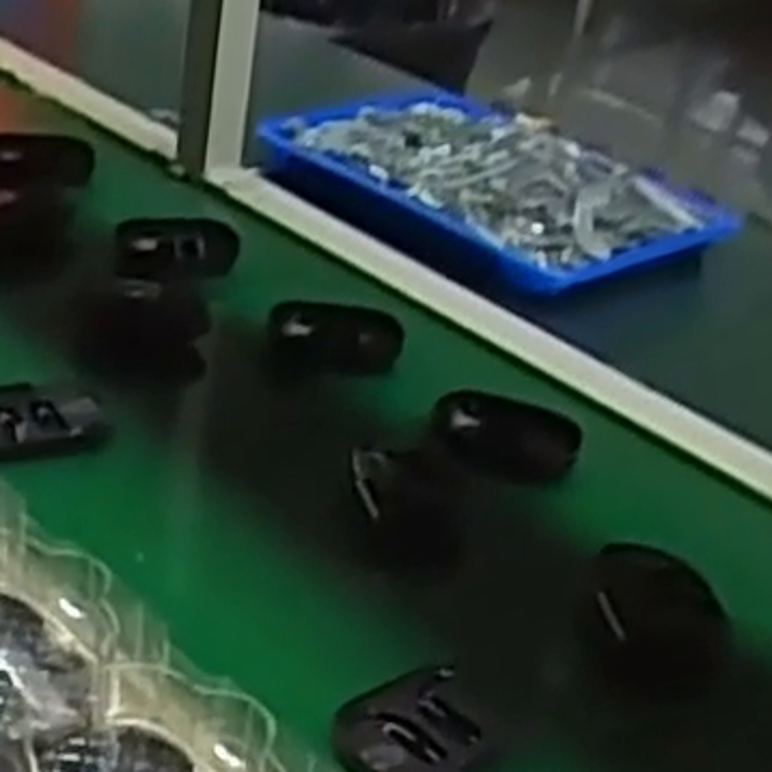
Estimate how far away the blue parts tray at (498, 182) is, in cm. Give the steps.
Edges: (256, 131), (740, 227)
Actual size ~ 40.5 cm
Size in the image = sqrt((740 - 256)**2 + (227 - 131)**2) = 493 px
Focal length ~ 1430 px
Distance = focal length * actual size / size in the image = 1430 * 40.5 / 493 = 117.5 cm
